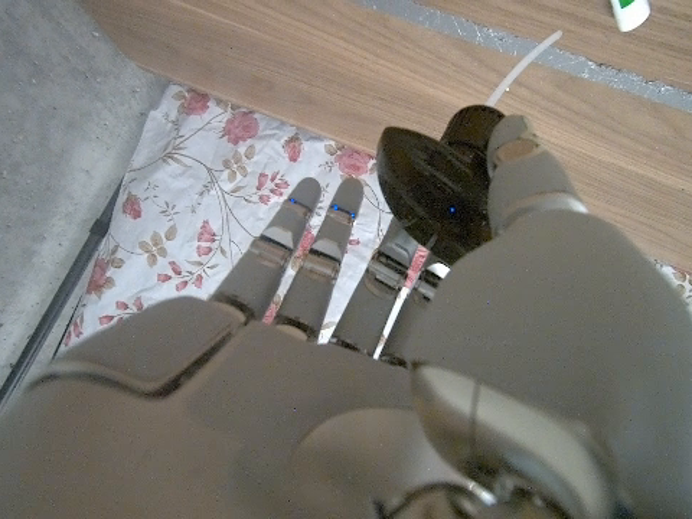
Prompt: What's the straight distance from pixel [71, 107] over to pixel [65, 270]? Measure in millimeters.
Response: 237 mm.

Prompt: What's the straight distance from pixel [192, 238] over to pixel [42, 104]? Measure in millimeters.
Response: 246 mm.

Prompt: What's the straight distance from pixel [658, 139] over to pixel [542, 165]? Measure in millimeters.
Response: 350 mm.

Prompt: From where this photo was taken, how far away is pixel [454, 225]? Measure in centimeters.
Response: 12.6 cm.

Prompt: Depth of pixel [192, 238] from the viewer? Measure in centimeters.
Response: 55.0 cm.

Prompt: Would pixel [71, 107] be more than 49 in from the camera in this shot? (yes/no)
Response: No.

